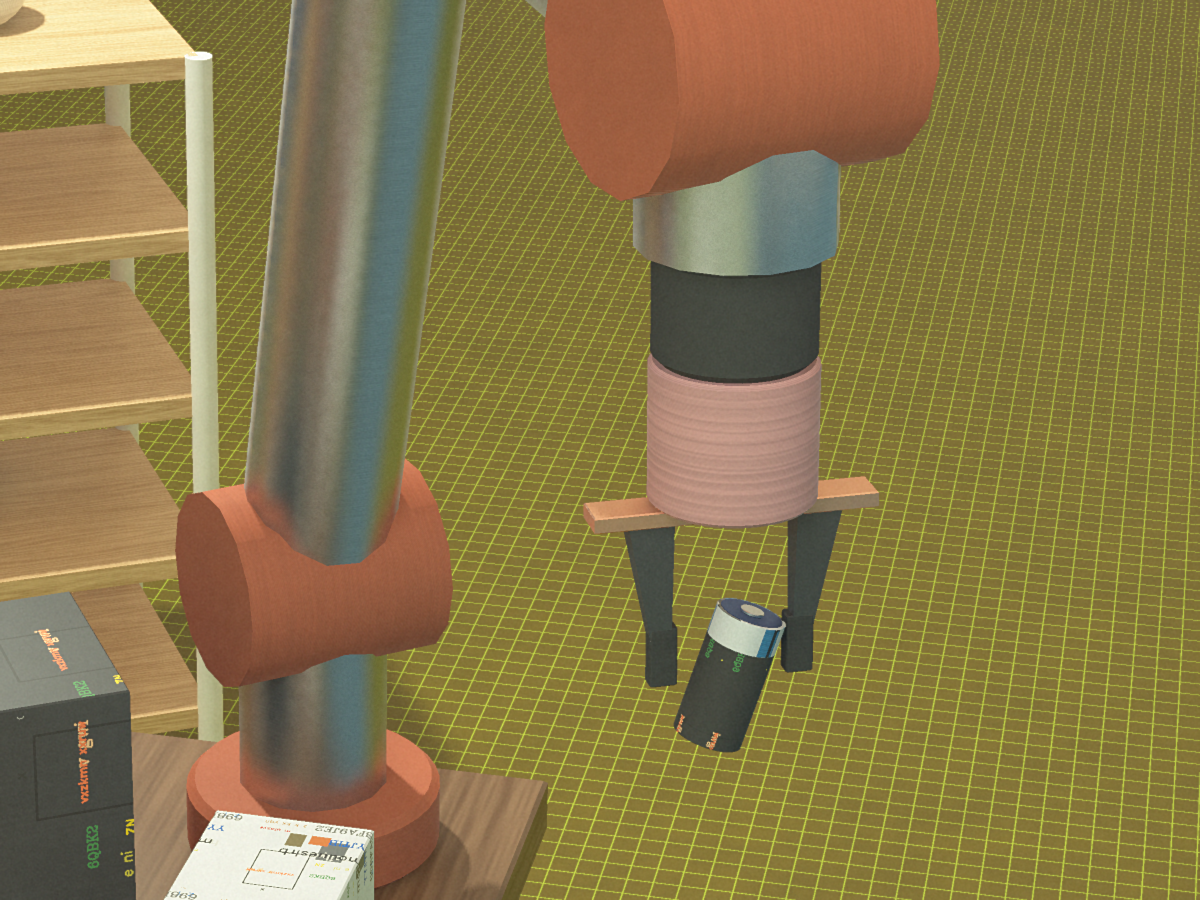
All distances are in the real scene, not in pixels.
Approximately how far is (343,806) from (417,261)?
287 mm

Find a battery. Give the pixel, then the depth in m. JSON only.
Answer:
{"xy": [729, 675], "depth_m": 1.193}

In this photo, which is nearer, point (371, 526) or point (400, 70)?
point (400, 70)

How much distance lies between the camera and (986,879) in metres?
2.897

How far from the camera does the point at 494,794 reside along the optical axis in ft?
5.423

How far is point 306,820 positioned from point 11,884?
0.556 ft

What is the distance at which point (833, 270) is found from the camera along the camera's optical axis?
13.885ft

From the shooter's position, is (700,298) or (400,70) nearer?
(700,298)

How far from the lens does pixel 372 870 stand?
1.310m

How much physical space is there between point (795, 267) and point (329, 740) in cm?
51.0

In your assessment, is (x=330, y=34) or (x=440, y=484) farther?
(x=440, y=484)

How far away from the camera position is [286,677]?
5.041 ft

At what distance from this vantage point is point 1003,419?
3815mm

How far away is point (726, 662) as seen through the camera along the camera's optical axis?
1193mm

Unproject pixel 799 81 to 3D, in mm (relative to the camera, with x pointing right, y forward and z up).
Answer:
(65, 1083, 119)

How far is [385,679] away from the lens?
1.567 metres

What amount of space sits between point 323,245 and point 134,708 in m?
1.449

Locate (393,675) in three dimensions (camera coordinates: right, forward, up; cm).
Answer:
(-19.8, 320.4, -21.6)
